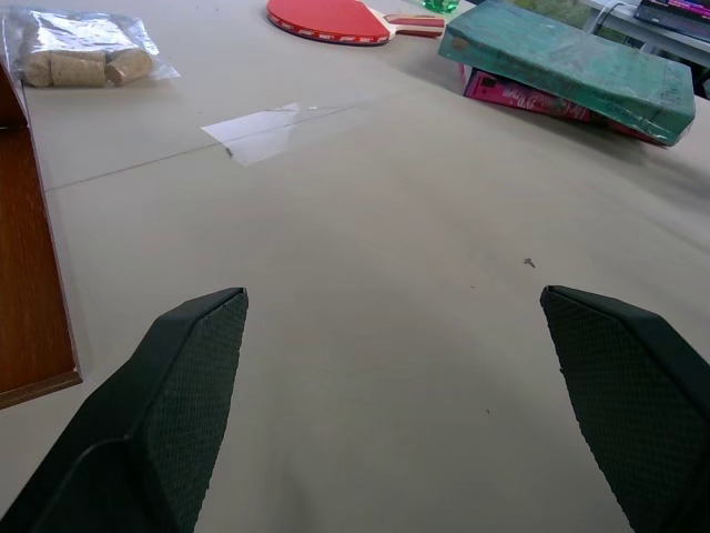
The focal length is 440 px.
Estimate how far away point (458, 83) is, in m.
0.439
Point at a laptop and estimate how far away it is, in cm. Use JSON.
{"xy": [686, 17], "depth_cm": 107.6}
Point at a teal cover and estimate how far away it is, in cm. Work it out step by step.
Pixel: (639, 89)
Edges: (456, 18), (694, 112)
Size in the image = sqrt((694 - 456)^2 + (112 - 18)^2) = 256 px
Actual size: about 22.2 cm
Depth = focal length * actual size / size in the image = 440 * 22.2 / 256 = 38.2 cm
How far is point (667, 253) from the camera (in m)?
0.290
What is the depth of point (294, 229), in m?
0.232
